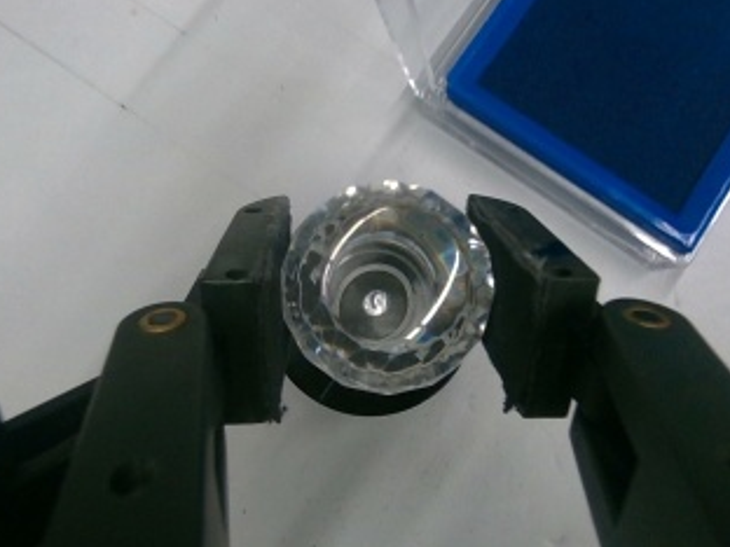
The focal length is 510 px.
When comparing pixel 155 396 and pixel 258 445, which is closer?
pixel 155 396

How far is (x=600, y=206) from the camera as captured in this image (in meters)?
0.142

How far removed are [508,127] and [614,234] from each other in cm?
4.6

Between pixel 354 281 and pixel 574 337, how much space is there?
0.123 ft

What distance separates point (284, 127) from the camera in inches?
6.06

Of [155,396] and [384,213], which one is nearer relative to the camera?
[155,396]

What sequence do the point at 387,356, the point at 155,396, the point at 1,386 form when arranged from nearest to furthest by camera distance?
1. the point at 155,396
2. the point at 387,356
3. the point at 1,386

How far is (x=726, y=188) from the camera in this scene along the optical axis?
5.59 inches

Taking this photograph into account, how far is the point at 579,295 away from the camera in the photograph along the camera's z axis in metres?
0.081

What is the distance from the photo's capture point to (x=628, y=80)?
0.144 meters

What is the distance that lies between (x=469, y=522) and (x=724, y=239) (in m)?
0.114

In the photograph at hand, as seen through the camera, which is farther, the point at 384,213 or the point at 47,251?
the point at 47,251

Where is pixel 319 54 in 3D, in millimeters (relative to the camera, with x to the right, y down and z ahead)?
(-14, -68, 157)

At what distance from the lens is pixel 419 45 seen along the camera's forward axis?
130 millimetres

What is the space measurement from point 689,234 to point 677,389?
0.094 metres

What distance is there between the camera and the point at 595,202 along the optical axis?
14.2 cm

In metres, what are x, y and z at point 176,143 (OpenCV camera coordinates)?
(-0.057, -0.039, 0.152)

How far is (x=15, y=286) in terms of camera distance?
145 mm

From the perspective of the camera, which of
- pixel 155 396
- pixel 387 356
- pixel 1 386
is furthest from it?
pixel 1 386

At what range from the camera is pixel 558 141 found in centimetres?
14.1

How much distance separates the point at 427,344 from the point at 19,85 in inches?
5.93

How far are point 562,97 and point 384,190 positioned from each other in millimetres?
84

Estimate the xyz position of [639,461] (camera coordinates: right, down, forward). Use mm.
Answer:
(33, 23, 62)
